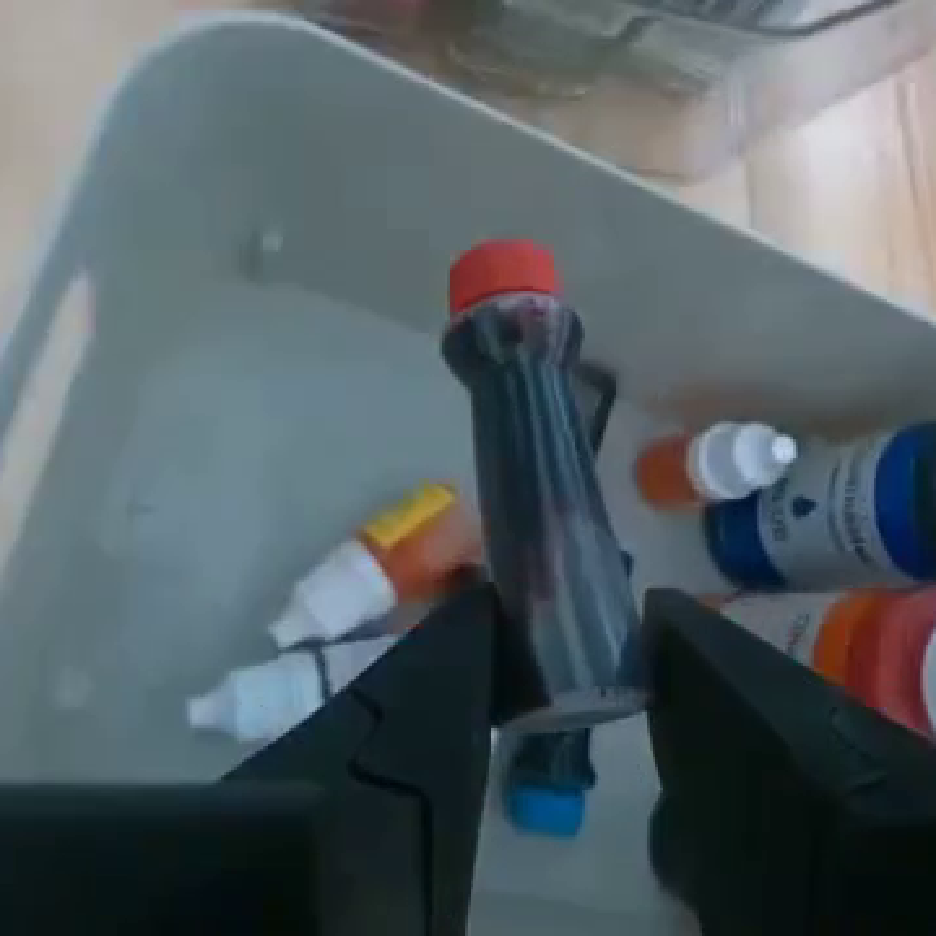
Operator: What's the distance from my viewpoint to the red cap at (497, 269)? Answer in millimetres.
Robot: 112
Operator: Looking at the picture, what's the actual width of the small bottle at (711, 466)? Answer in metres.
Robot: 0.017
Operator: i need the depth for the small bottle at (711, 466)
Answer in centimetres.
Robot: 19.3
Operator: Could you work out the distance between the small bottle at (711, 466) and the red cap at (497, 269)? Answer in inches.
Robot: 3.8
